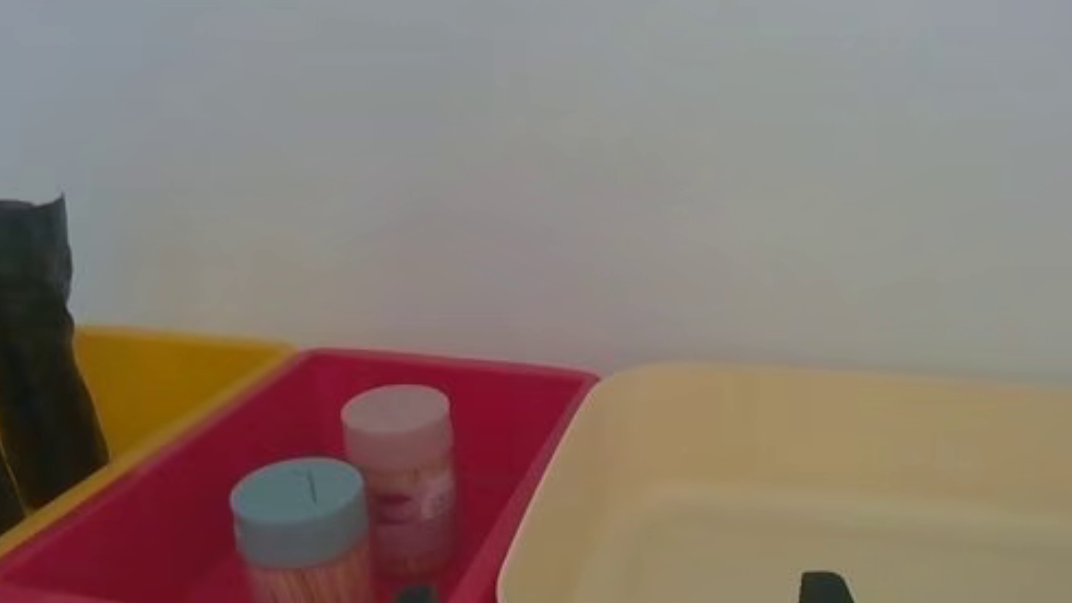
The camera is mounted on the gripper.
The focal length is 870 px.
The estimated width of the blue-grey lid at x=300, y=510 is 2 in.
